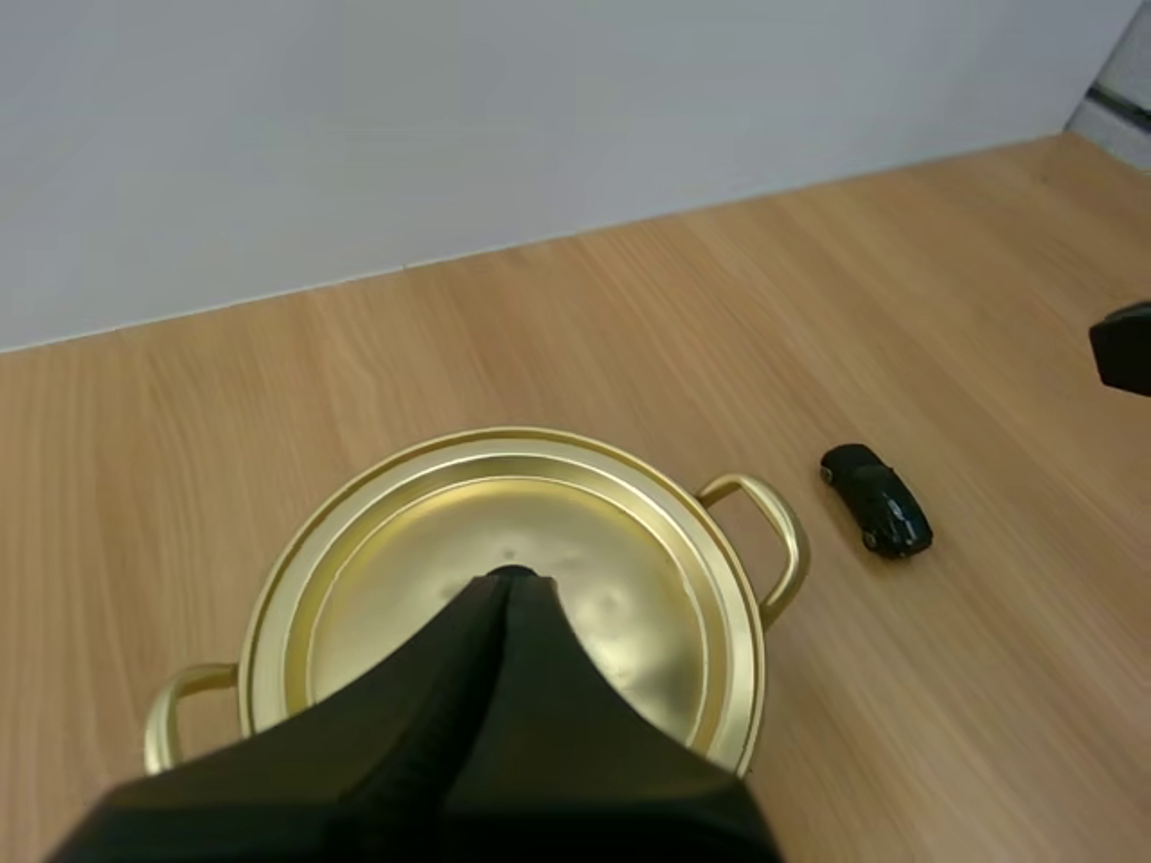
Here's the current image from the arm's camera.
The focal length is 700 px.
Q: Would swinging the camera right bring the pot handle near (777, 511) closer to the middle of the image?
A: yes
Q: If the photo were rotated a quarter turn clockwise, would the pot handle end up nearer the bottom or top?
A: bottom
